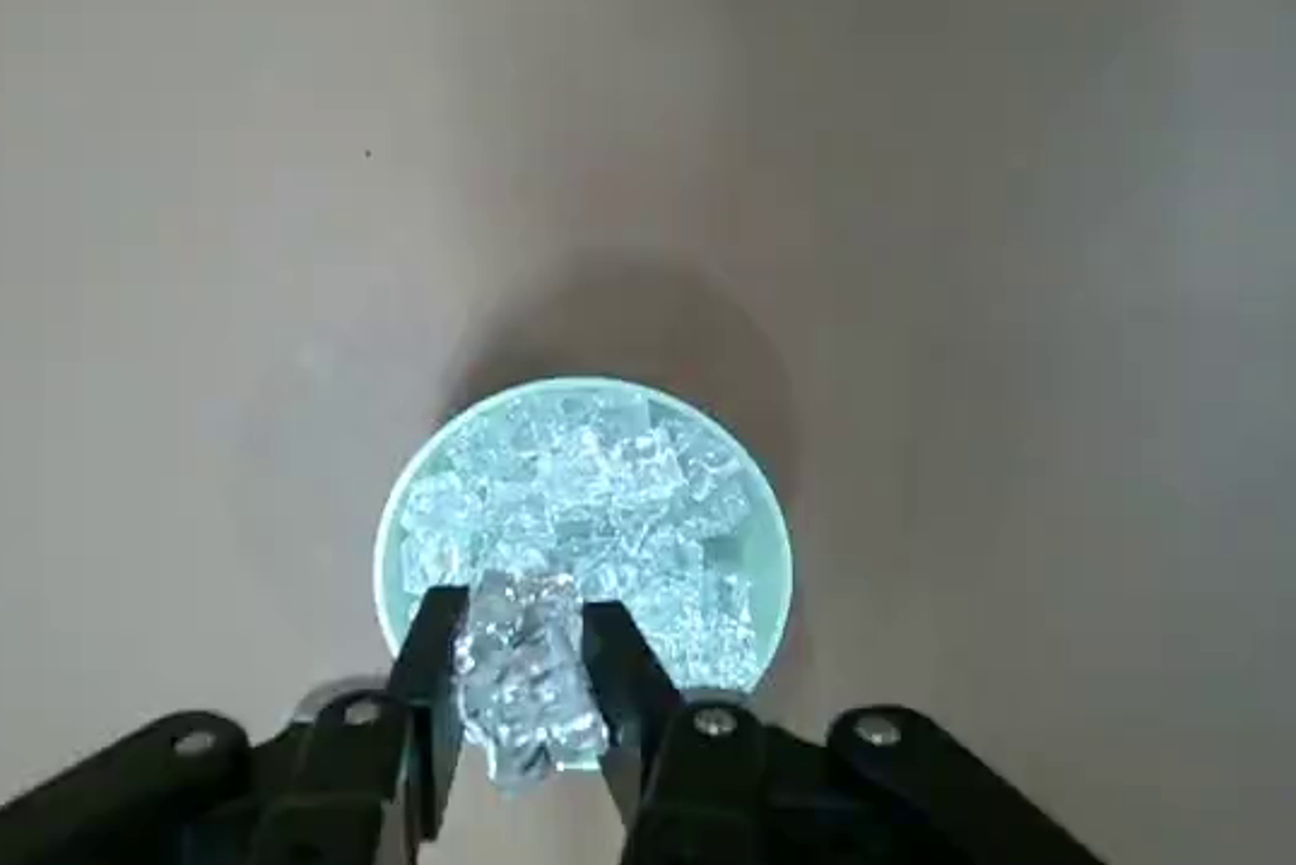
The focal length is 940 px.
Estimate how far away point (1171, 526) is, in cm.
35.5
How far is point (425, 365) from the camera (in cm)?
34.2
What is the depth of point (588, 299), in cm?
33.9
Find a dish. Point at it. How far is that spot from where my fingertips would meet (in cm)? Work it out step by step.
Where the fingertips would meet: pixel (537, 639), depth: about 15.6 cm
Dish: pixel (586, 528), depth: about 31.3 cm
Ahead = object depth - fingertip depth = 31.3 - 15.6 = 15.7 cm
Right of the fingertips: about 0.8 cm
Down from the fingertips: about 1.4 cm
Distance = sqrt(ahead^2 + right^2 + down^2) = sqrt(15.7^2 + 0.8^2 + 1.4^2) = 15.8 cm
